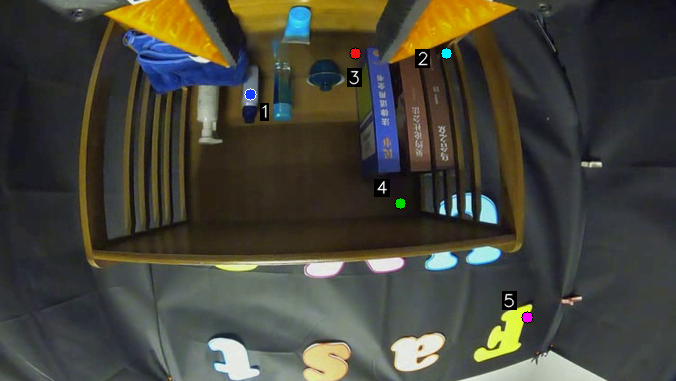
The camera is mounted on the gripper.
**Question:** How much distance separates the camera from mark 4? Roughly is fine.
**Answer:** The image puts mark 4 at a depth of 26 inches.

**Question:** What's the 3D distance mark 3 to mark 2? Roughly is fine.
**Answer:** The distance separating mark 3 and mark 2 is roughly 7 inches.

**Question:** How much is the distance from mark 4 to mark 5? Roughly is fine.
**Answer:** As the crow flies, mark 4 to mark 5 is 47 inches.

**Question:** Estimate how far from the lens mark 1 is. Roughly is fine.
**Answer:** Relative to the camera, mark 1 sits at a depth of 21 inches.

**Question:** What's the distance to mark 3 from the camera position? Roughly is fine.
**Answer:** Relative to the camera, mark 3 sits at a depth of 20 inches.

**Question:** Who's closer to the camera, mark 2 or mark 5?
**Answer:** Looking at mark 2 and mark 5, what sits nearer the lens is mark 2.

